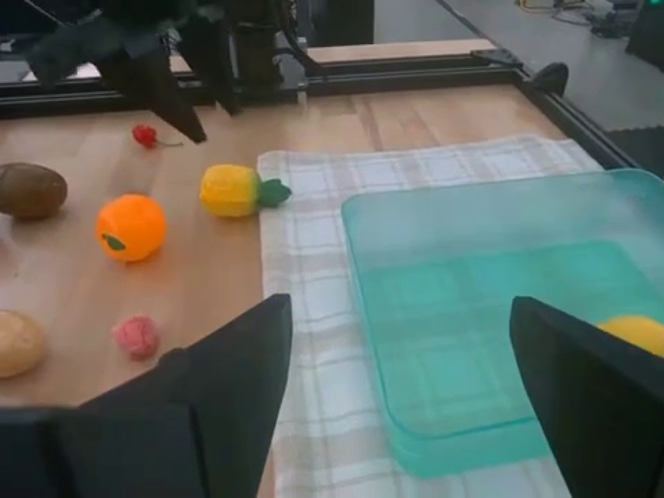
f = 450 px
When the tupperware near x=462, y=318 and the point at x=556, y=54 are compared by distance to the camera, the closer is the tupperware near x=462, y=318.
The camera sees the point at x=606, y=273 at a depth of 0.357 m.
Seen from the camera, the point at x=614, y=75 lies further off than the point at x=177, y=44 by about 2.374 m.
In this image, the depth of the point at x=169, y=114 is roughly 0.341 m.
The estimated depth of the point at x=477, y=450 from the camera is 0.220 m.
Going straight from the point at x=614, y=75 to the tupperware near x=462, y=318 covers 3.166 m.
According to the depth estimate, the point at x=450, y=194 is 0.338 m from the camera.
